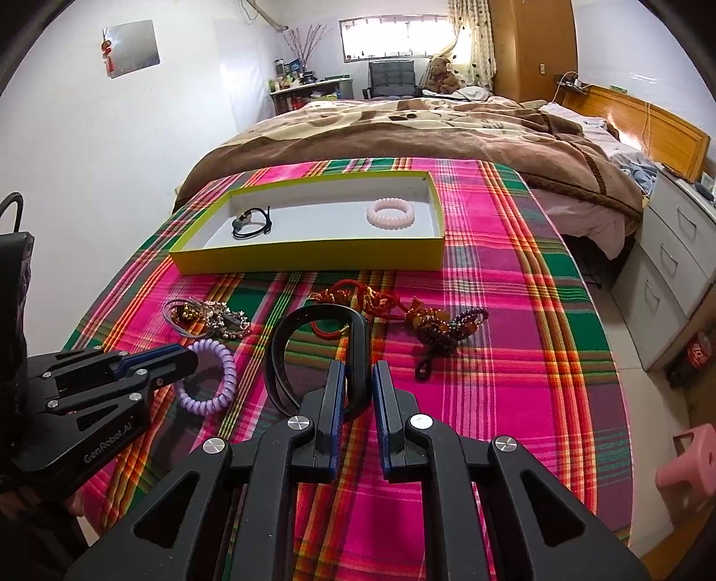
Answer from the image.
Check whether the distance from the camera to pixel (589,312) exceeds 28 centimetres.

no

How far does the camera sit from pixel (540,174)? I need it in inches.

23.5

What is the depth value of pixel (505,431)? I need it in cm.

12.5

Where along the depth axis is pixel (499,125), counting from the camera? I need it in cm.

84.0

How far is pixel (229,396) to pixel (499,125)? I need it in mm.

1228

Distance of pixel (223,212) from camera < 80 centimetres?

yes

